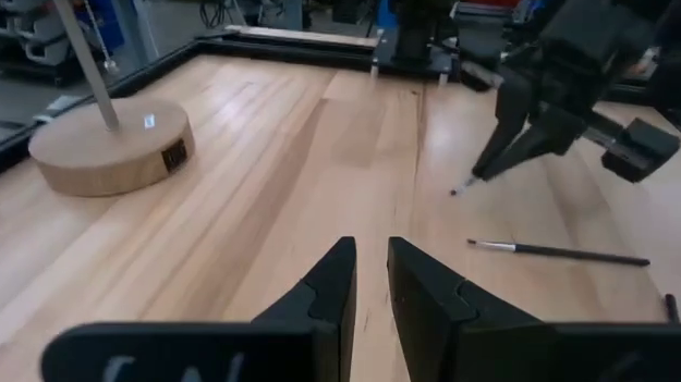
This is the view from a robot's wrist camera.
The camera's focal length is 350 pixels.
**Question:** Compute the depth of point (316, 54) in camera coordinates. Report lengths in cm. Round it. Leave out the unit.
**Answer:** 59

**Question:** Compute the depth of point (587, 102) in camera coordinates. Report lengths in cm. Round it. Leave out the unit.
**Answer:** 28

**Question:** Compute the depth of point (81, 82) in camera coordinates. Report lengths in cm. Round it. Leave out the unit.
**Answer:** 251

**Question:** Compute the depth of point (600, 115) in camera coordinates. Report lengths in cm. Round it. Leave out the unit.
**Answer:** 27

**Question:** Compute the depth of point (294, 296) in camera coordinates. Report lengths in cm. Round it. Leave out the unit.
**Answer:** 7

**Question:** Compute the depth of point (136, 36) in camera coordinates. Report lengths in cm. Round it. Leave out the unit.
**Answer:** 248

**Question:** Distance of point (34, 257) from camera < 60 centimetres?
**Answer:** Yes

